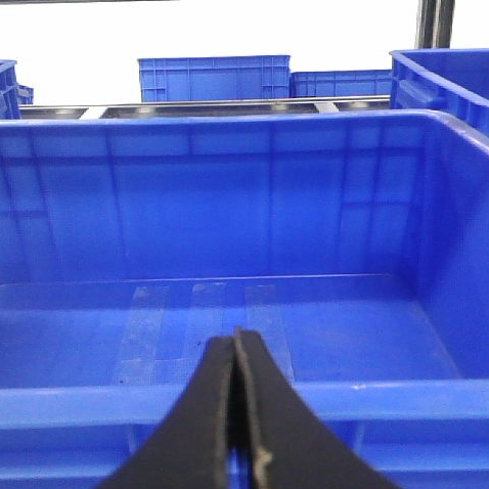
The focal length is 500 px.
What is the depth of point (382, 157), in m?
0.42
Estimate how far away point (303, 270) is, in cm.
47.1
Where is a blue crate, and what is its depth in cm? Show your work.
Location: (231, 77)
Edges: (140, 80), (289, 76)
Span in pixels = √((289 − 140)² + (80 − 76)²) = 149 px
Actual span ≈ 36.6 cm
Distance from the camera = focal length × actual span ÷ span in pixels = 500 × 36.6 ÷ 149 = 122.8 cm
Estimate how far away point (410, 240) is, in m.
0.45
